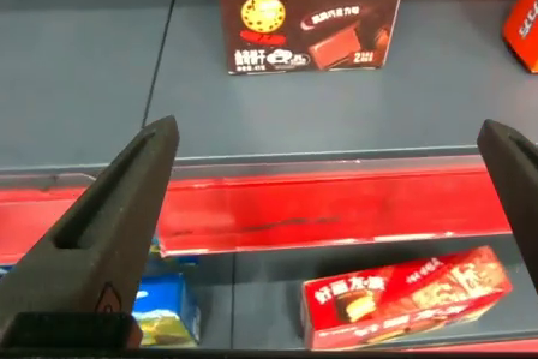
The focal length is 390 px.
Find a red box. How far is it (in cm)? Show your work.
Location: (408, 294)
Edges: (304, 320), (508, 279)
Apparent size = √((508 − 304)² + (320 − 279)²) = 208 px
Real size ≈ 23.8 cm
Distance from the camera = focal length × real size / apparent size = 390 × 23.8 / 208 = 44.6 cm
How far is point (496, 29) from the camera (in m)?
0.252
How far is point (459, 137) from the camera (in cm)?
19.6
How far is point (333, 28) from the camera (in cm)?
20.1
